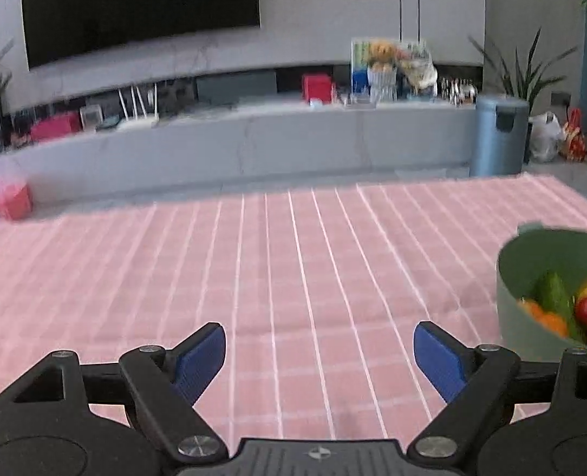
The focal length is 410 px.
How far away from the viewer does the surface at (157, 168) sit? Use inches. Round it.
72 in, roughly.

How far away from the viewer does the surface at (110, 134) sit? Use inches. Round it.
68 in, roughly.

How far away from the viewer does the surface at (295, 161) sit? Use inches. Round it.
73 in, roughly.

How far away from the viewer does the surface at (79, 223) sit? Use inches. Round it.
25 in, roughly.

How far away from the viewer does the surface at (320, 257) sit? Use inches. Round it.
20 in, roughly.

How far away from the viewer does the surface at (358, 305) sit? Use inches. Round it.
16 in, roughly.

